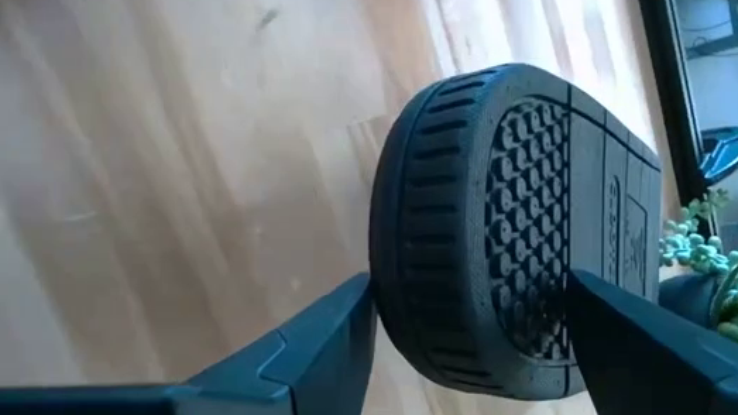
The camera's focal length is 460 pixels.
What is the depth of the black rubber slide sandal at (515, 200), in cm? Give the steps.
Physical span ≈ 7.2 cm
Edges: (507, 396), (521, 65)
Apparent span = √((521 - 507)² + (396 - 65)²) = 331 px
Distance = focal length × physical span / apparent span = 460 × 7.2 / 331 = 10.0 cm
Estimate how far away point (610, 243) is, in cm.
13.3
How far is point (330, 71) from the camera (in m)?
0.18
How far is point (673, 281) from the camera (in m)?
0.31
